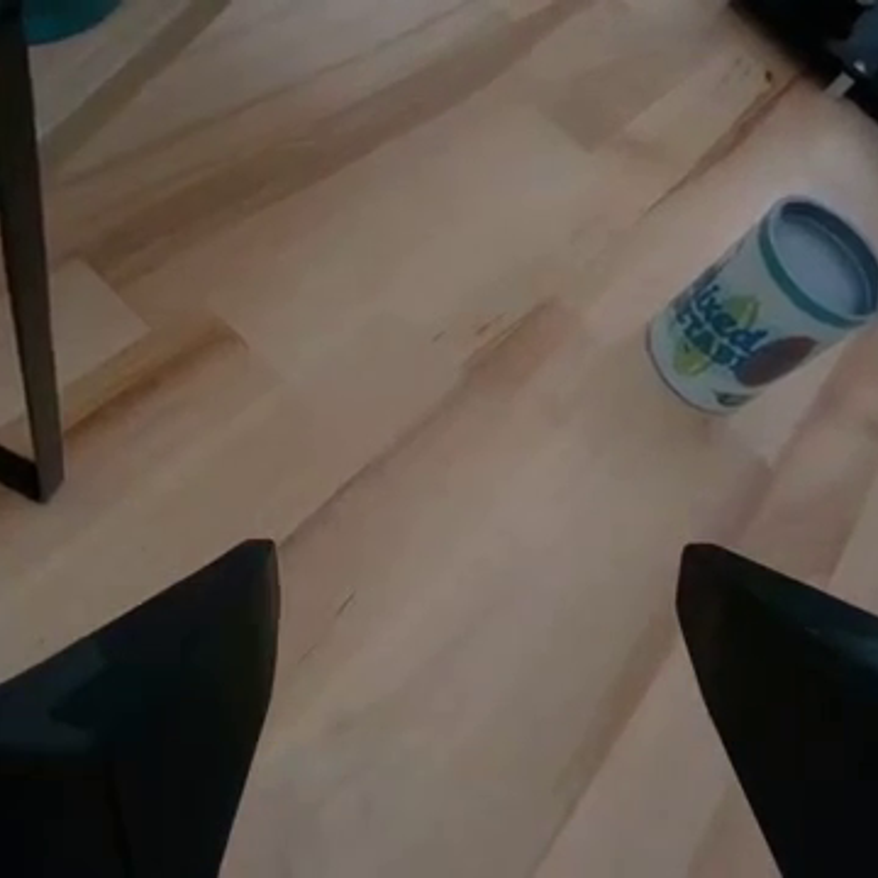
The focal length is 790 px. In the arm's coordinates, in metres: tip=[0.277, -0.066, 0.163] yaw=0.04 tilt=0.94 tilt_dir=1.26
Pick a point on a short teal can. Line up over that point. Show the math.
Short teal can: pixel (791, 291)
Going straight down, the gripper lands at: (224, 754)
Gap right in the image ≈ 0.188 m
Gap up in the image ≈ 0.175 m
Image right, in the arm's axes = (cos(yaw), sin(yaw)) = (cos(0.04), sin(0.04)) = (0.999, 0.040)
Image up, in the arm's axes = (-sin(yaw), cos(yaw)) = (-0.040, 0.999)
Move = gap right · image right + gap up · image up = 0.188 · (0.999, 0.040) + 0.175 · (-0.040, 0.999) = (0.181, 0.182) m
New position = tip + move = (0.277, -0.066) + (0.181, 0.182) = (0.458, 0.116) m
Distance to move = √(0.181² + 0.182²) = 0.257 m
Already lined up (within 0.02 m)? 0.257 ≥ 0.02, so no
